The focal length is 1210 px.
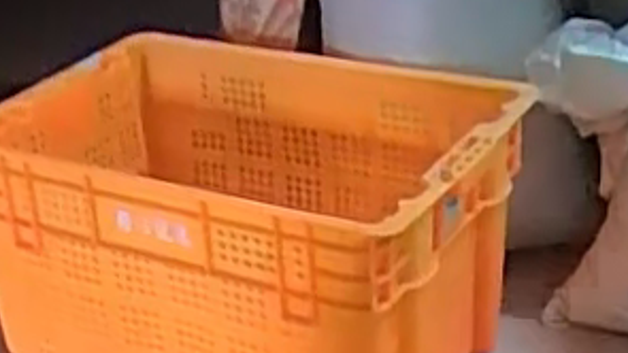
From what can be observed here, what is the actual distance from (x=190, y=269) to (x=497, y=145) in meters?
0.364

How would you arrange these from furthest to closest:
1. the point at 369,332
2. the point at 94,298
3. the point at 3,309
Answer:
the point at 3,309 > the point at 94,298 > the point at 369,332

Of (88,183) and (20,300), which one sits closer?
(88,183)

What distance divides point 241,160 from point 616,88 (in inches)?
20.24

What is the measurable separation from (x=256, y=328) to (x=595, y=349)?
0.523 m

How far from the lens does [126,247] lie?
4.277ft

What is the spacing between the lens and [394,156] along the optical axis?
5.024 ft

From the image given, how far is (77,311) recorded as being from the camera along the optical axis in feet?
4.606

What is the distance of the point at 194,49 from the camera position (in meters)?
1.580

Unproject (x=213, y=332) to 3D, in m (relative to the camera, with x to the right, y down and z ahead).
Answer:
(-0.110, 0.171, 1.313)

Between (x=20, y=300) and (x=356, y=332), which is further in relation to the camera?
(x=20, y=300)

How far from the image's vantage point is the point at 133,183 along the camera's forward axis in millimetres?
1238

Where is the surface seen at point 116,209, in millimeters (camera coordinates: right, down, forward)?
(-211, 35, 1279)

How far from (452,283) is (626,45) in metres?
0.414

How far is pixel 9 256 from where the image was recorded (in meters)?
1.421

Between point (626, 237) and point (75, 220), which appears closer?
point (75, 220)

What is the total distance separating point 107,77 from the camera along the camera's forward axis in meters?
1.553

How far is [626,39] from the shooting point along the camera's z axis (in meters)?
1.604

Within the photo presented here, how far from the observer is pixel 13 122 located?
1450 millimetres

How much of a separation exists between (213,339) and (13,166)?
0.293 metres

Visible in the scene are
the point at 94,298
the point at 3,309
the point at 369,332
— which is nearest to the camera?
the point at 369,332

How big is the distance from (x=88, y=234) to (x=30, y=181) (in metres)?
0.087

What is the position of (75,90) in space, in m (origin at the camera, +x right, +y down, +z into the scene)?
(-0.307, -0.111, 1.545)
